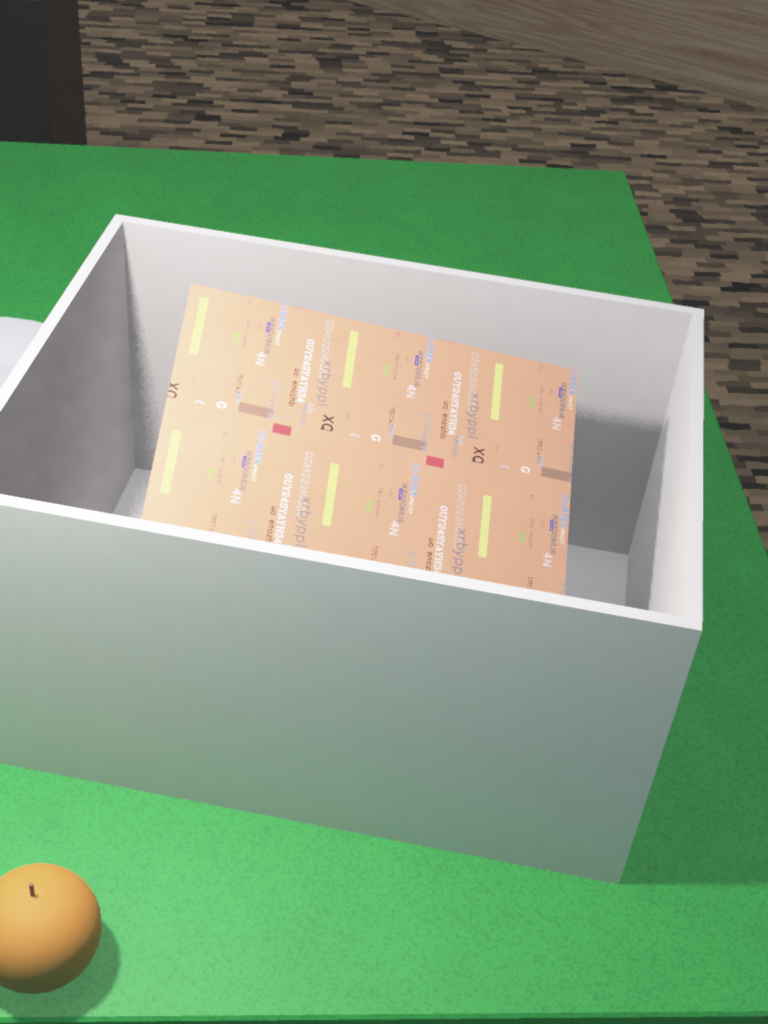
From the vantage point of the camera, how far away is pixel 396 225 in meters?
1.406

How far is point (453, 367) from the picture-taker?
84.1 centimetres

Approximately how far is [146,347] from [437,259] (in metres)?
0.436

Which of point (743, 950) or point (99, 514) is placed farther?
point (743, 950)

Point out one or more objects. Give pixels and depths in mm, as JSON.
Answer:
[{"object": "book", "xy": [365, 443], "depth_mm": 806}]

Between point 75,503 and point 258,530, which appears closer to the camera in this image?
point 258,530

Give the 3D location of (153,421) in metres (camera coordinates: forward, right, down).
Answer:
(1.054, -0.174, -0.068)

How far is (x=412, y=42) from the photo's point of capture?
3.570 metres

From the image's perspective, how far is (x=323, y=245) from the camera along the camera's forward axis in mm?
1366

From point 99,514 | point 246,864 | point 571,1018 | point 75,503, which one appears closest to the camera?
point 99,514

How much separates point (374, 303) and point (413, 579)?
0.303 m

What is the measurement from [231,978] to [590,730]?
242 millimetres

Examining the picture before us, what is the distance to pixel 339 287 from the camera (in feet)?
3.114

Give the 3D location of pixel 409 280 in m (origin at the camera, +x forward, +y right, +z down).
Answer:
(0.936, 0.017, -0.155)

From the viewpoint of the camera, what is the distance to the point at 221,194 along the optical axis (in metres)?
1.425

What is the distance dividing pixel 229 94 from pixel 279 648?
273.3cm

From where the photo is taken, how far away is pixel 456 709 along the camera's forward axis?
2.509ft

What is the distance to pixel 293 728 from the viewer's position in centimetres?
79.9
